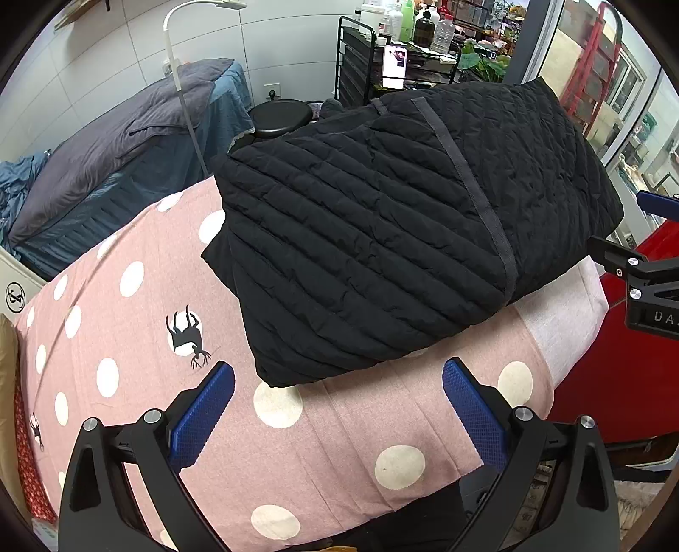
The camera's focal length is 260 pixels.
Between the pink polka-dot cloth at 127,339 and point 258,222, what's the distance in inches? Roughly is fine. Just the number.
14
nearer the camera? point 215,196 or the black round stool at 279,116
point 215,196
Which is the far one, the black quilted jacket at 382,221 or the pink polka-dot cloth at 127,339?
pink polka-dot cloth
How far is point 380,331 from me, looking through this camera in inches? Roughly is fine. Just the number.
9
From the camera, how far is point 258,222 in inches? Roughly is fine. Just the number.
9
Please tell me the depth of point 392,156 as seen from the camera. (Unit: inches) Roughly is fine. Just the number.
9
